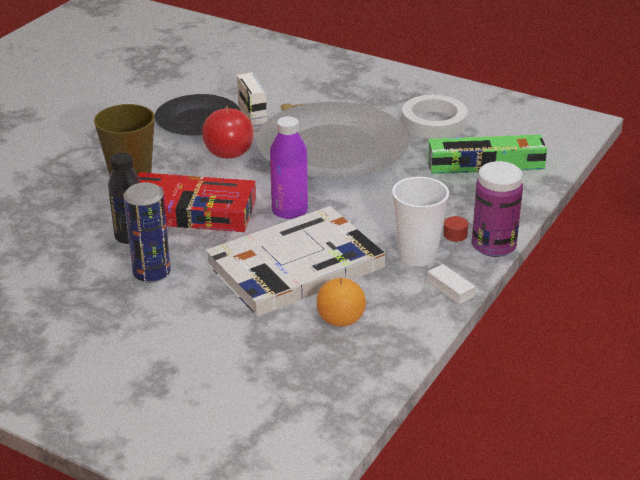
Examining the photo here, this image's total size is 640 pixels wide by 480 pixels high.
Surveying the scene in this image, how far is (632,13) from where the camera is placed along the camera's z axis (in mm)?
4474

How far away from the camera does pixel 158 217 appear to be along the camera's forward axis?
158.7 centimetres

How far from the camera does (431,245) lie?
1653 mm

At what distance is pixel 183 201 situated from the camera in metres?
1.749

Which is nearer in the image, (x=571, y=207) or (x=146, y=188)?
(x=146, y=188)

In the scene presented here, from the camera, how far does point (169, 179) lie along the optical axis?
1.799 meters

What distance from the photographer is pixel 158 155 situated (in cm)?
192.4

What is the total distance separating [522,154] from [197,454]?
0.768 m

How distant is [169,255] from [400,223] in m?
0.320

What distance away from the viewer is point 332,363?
1.503 meters

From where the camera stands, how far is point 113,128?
1.860m

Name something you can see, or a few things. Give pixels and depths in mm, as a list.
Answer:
- box (205,201): 1748 mm

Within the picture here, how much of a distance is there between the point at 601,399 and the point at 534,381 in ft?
0.515

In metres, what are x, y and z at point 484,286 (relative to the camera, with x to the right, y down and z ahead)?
(0.224, 0.063, 1.633)

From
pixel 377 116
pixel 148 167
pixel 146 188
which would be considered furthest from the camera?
pixel 377 116

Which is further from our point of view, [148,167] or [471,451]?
[471,451]

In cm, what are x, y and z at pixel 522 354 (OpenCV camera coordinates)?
(48.5, 27.4, 286.9)

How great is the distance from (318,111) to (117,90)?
369 millimetres
